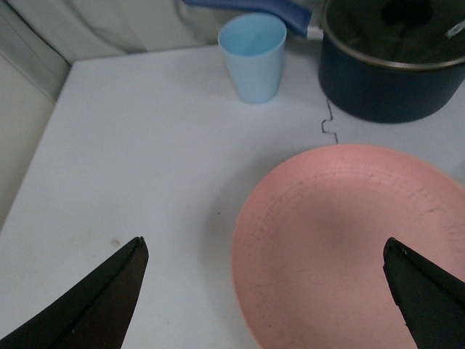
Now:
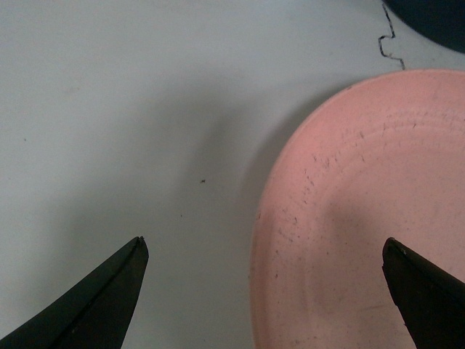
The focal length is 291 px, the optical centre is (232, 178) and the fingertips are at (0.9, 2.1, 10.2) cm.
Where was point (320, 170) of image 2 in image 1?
[276, 203]
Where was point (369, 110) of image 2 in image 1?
[304, 169]
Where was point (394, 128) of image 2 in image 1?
[321, 176]
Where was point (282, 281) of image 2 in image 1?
[252, 257]
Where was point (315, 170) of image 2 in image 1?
[273, 203]
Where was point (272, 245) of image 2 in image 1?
[247, 241]
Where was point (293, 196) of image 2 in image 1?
[260, 217]
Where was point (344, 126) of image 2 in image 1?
[289, 179]
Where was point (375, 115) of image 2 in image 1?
[308, 171]
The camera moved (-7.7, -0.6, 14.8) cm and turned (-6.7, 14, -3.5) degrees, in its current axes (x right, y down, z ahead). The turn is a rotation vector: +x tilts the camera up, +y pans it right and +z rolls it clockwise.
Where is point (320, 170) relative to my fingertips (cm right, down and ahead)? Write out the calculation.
Match in image 1: (276, 203)
Lens distortion: small
Without the rotation = (276, 203) rotated by (6.7, -14, 3.5) degrees = (204, 169)
Shift in x = 204 - 320 = -116 px
Pixels from centre = 204 - 232 = -28 px
Depth = (focal length * move right - pixels from centre * move ahead) / shift = (291 * (-7.7) - (-28) * 14.8) / (-116) = (-2240.7 - (-414.4)) / (-116) = -1826.3 / (-116) = 15.7 cm
Right of the camera = (x - centre x) * depth / focal length = (320 - 232) * 15.7 / 291 = 4.7 cm
Down from the camera = (y - centre y) * depth / focal length = (170 - 178) * 15.7 / 291 = -0.4 cm
Offset = (right, down, depth) - fingertips = (4.7, -0.4, 15.7) - (0.9, 2.1, 10.2) = (3.8, -2.5, 5.5) cm
Would the fingertips close on that exact spot? no
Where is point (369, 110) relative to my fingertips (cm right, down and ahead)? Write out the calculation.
Match in image 1: (304, 169)
Lens distortion: small
Without the rotation = (304, 169) rotated by (6.7, -14, 3.5) degrees = (233, 137)
Shift in x = 233 - 369 = -136 px
Pixels from centre = 233 - 232 = 1 px
Depth = (focal length * move right - pixels from centre * move ahead) / shift = (291 * (-7.7) - 1 * 14.8) / (-136) = (-2240.7 - 14.8) / (-136) = -2255.5 / (-136) = 16.6 cm
Right of the camera = (x - centre x) * depth / focal length = (369 - 232) * 16.6 / 291 = 7.8 cm
Down from the camera = (y - centre y) * depth / focal length = (110 - 178) * 16.6 / 291 = -3.9 cm
Offset = (right, down, depth) - fingertips = (7.8, -3.9, 16.6) - (0.9, 2.1, 10.2) = (6.9, -6.0, 6.4) cm
Would the fingertips close on that exact spot? no
